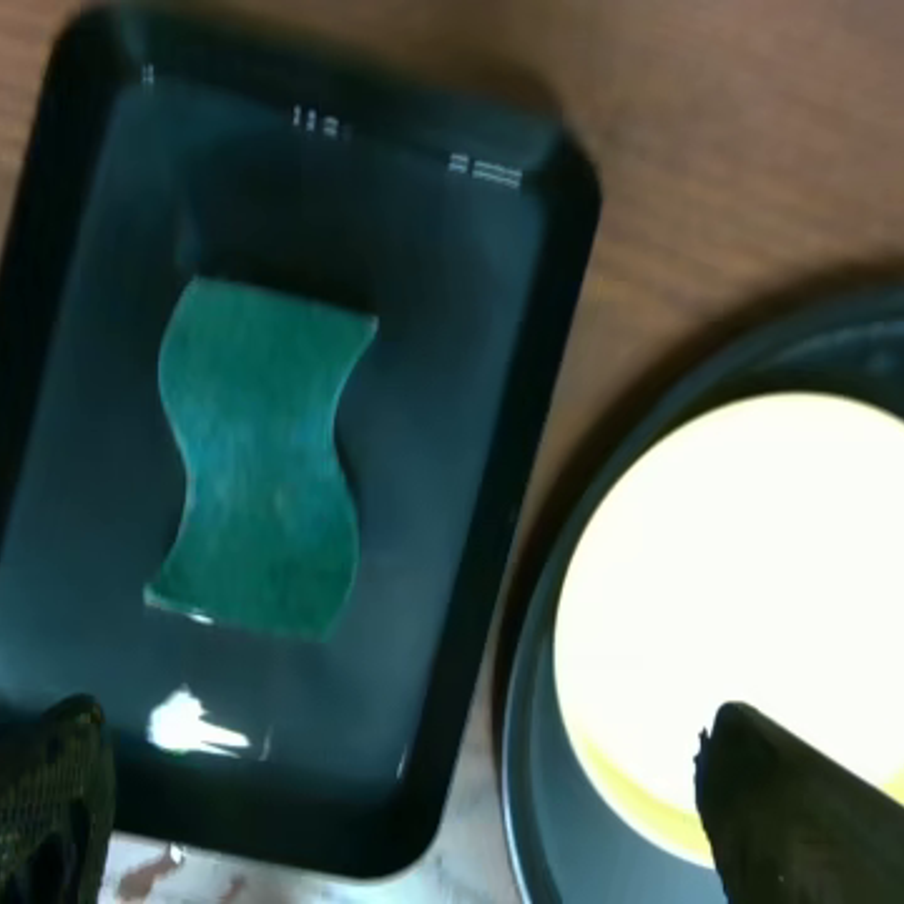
Operator: whats the distance to the small rectangular black tray located at (242, 161) from the gripper fingers
[meters]
Robot: 0.260 m
Operator: Give the horizontal offset in the image from the fingertips to the green sponge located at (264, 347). [meters]
Robot: left 0.048 m
Operator: Would the hand remain short of the green sponge following a 0.1 m forward move along its axis? Reply YES or NO.
Robot: YES
